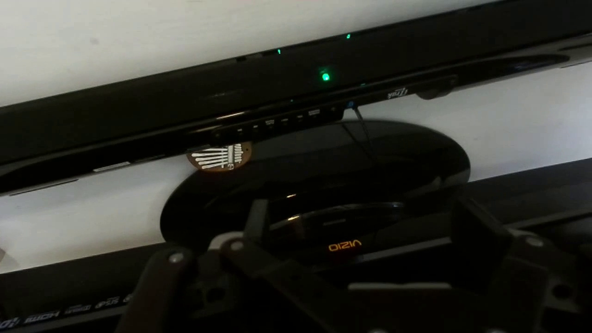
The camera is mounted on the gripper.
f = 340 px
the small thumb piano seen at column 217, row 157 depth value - 36.0 centimetres.
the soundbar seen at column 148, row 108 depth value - 29.3 centimetres.
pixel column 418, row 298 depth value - 9.2 centimetres.
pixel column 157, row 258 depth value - 10.6 centimetres.
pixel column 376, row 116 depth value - 40.4 centimetres.
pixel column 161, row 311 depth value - 8.5 centimetres.
